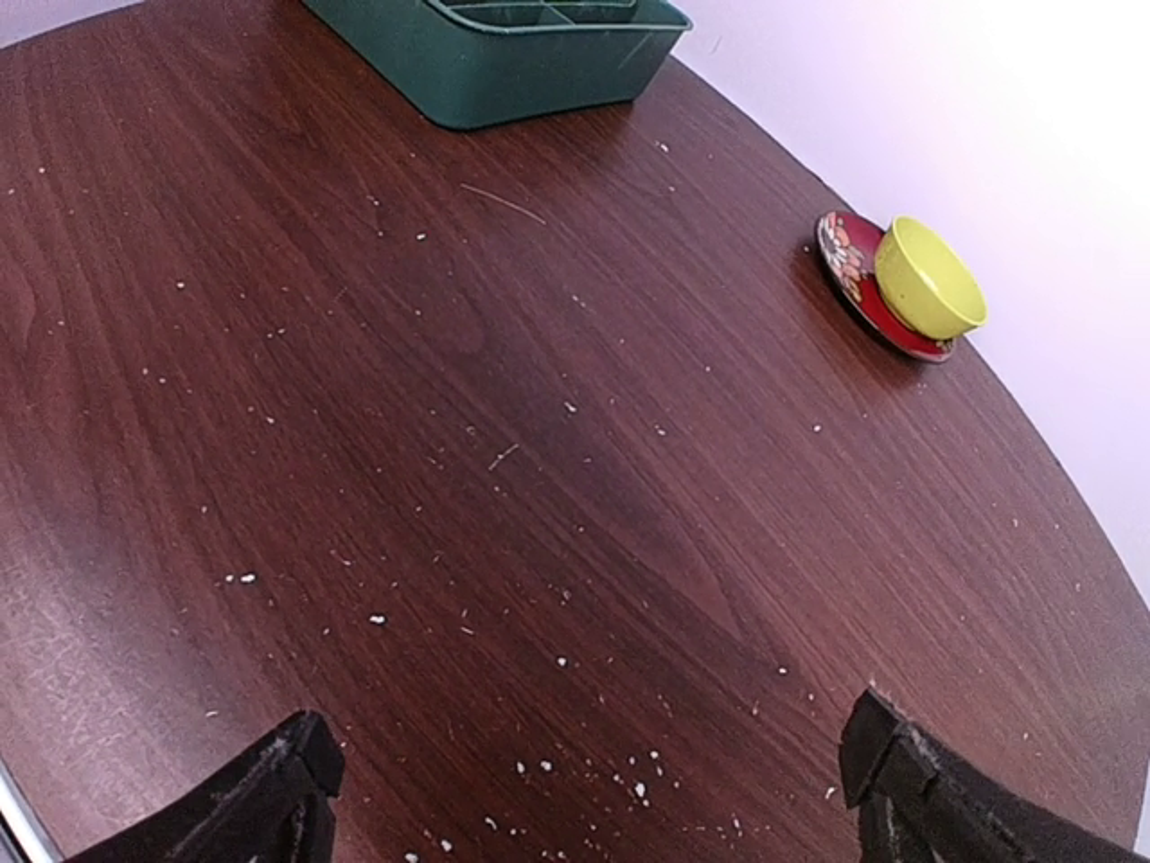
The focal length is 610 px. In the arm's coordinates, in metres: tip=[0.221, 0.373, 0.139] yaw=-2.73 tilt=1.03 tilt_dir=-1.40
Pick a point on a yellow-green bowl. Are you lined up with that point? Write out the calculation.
Yellow-green bowl: pixel (931, 295)
Where the gripper would land if it went straight down: (464, 762)
Offset right in the picture ≈ 0.301 m
Offset up in the picture ≈ 0.287 m
Picture right, in the arm's axes = (cos(yaw), sin(yaw)) = (cos(-2.73), sin(-2.73)) = (-0.916, -0.400)
Picture up, in the arm's axes = (-sin(yaw), cos(yaw)) = (0.400, -0.916)
Move = offset right × picture right + offset up × picture up = 0.301 × (-0.916, -0.400) + 0.287 × (0.400, -0.916) = (-0.161, -0.383) m
New position = tip + move = (0.221, 0.373) + (-0.161, -0.383) = (0.060, -0.010) m
Length of the move = √((-0.161)² + (-0.383)²) = 0.415 m
Lined up (within 0.02 m)? 0.415 ≥ 0.02, so no
